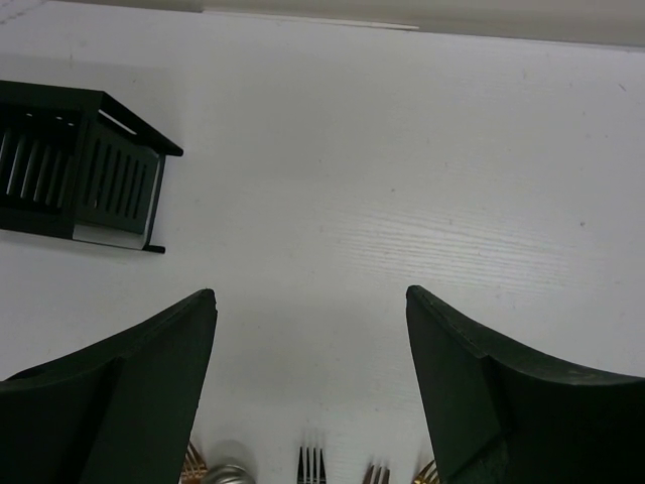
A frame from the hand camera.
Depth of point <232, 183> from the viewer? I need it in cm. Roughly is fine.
around 40 centimeters
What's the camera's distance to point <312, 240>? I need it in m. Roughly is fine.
around 0.38 meters
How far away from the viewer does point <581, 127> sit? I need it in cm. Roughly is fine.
around 37 centimeters
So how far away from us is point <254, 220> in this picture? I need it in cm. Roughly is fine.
around 39 centimeters
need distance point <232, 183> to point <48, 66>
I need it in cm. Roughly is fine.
around 25 centimeters
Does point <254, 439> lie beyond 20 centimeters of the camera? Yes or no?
yes
